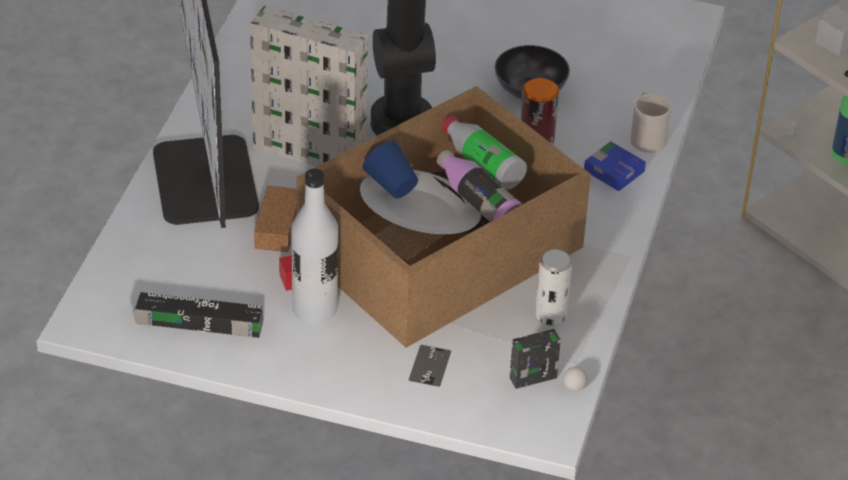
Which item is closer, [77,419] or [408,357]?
[408,357]

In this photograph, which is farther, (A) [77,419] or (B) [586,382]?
(A) [77,419]

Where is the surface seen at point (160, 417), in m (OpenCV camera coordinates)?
(-0.528, 0.356, 4.574)

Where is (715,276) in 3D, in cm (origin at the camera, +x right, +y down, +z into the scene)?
(62.9, 7.9, 492.2)

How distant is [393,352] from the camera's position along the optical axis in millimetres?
3794

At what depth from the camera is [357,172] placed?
393.2 cm

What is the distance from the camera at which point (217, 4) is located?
5570 mm

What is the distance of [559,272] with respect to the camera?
3760mm

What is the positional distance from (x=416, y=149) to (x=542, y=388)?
524mm

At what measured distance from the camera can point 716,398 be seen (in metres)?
4.658

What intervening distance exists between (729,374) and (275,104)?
1.218m

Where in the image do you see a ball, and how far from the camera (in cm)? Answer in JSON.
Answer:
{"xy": [575, 378], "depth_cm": 371.5}

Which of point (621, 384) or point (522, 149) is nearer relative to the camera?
point (522, 149)

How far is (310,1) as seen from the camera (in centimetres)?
448.8

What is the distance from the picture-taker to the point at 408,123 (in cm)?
396.1

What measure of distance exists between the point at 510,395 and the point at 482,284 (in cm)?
21.8

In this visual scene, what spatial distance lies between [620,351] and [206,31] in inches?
57.61

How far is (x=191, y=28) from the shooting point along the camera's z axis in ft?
12.971

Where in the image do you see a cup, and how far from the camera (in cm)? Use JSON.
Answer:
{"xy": [391, 169], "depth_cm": 386.5}
